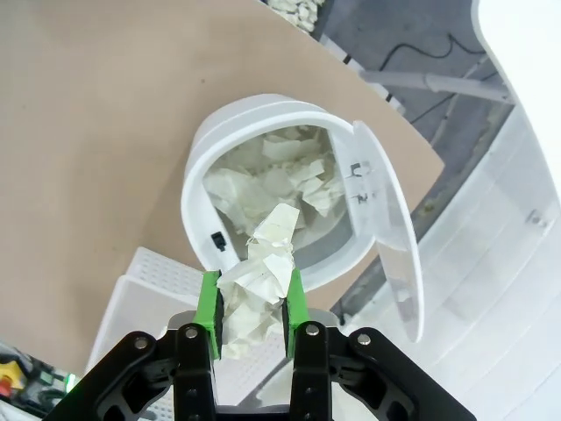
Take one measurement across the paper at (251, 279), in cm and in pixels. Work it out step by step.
Actual span ≈ 2.9 cm
Edges: (222, 275), (289, 286)
Span in the image = sqrt((289 - 222)^2 + (286 - 275)^2) = 68 px
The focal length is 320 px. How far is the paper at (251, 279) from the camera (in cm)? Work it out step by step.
Distance from the camera = focal length * actual span / span in the image = 320 * 2.9 / 68 = 13.6 cm
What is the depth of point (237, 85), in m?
0.28
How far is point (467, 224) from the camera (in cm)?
133.9
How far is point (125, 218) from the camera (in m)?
0.32
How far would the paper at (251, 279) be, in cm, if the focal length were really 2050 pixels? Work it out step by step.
Distance from the camera = focal length * actual span / span in the image = 2050 * 2.9 / 68 = 87.4 cm
